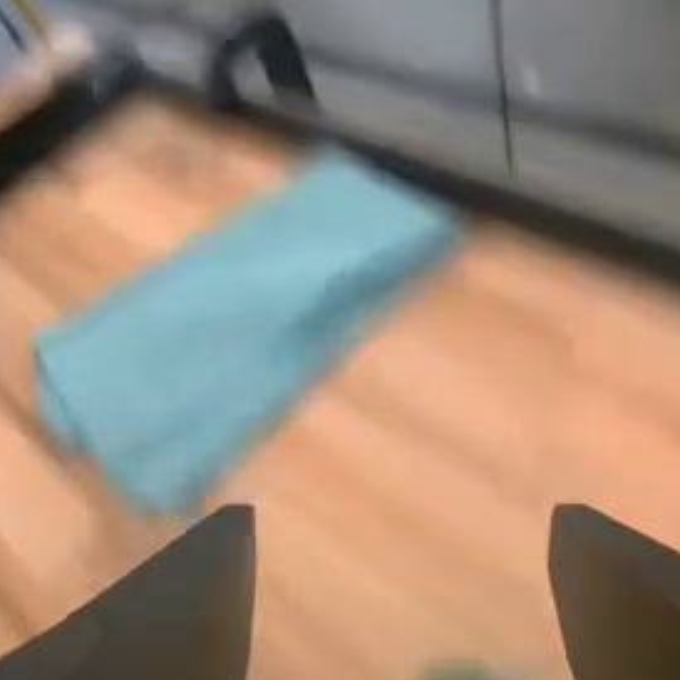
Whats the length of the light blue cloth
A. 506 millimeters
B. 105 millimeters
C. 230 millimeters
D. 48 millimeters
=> C
